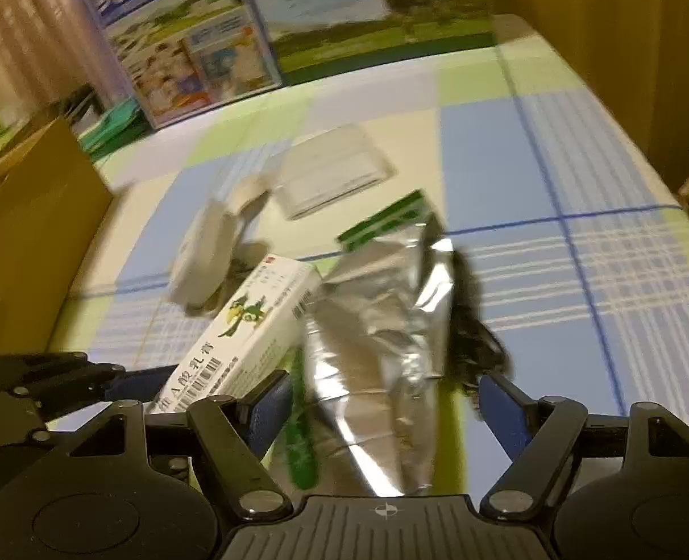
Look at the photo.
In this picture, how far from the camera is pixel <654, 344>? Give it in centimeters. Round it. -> 17 cm
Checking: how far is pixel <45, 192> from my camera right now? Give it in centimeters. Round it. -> 35 cm
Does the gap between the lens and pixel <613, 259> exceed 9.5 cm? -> yes
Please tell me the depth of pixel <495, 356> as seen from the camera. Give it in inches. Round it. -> 8 in
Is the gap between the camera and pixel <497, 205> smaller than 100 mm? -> no
